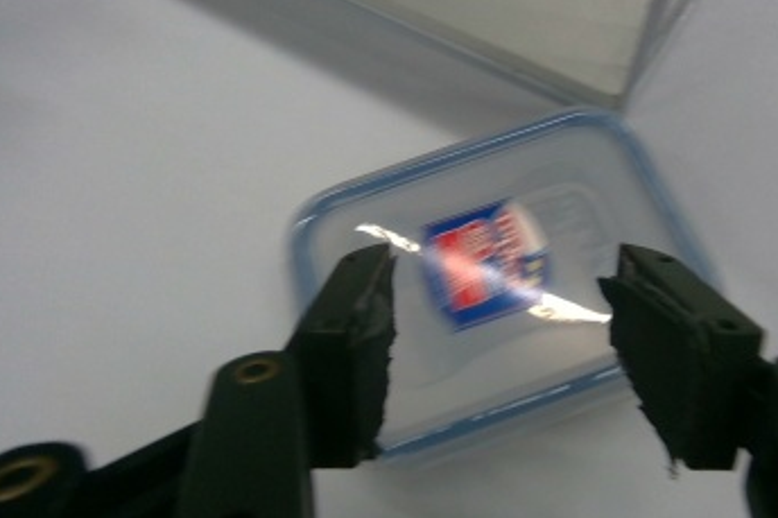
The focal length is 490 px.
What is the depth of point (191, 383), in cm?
20.4
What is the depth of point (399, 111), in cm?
24.3
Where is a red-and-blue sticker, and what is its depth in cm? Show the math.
Pixel: (485, 245)
Edge pixels: (428, 282), (544, 244)
Span in the image = √((544 − 428)² + (282 − 244)²) = 122 px
Physical span ≈ 3.9 cm
Depth = focal length × physical span ÷ span in the image = 490 × 3.9 ÷ 122 = 15.7 cm
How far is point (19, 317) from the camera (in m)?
0.221
